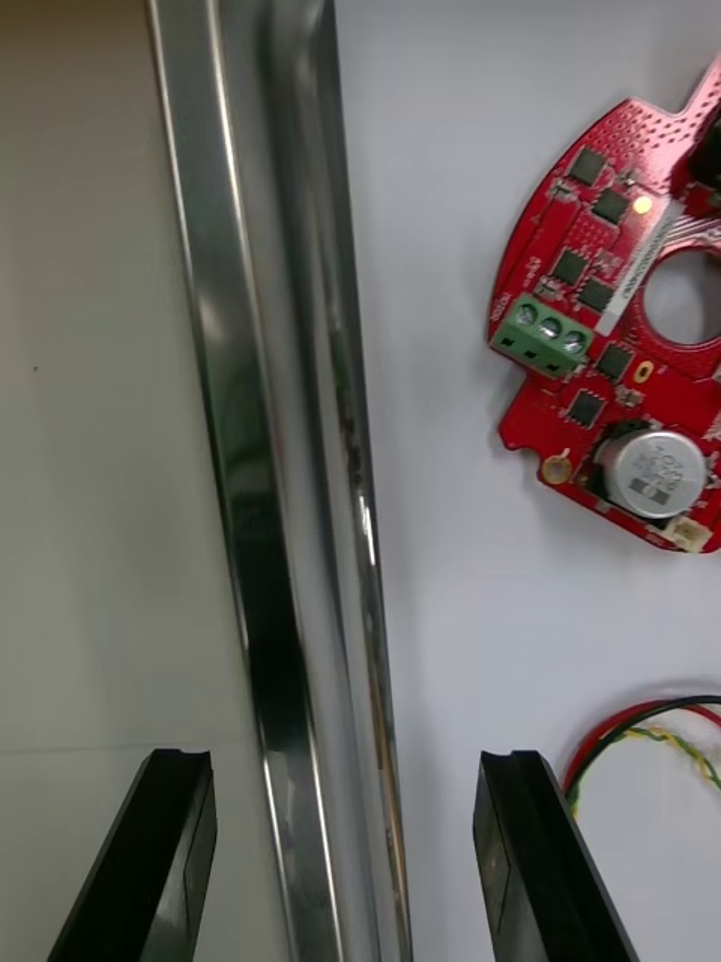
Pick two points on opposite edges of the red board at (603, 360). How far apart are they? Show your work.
Actual span ≈ 7.9 cm
Endpoints: (603, 114), (603, 517)
Span in the image = 517 − 114 = 403 px
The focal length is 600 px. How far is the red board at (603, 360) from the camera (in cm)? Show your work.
Distance = focal length × actual span ÷ span in the image = 600 × 7.9 ÷ 403 = 11.8 cm
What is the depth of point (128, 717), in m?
0.145
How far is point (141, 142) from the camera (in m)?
0.119
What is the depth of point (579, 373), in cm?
11.9
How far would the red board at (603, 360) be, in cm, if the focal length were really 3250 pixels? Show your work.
Distance = focal length × actual span ÷ span in the image = 3250 × 7.9 ÷ 403 = 63.7 cm
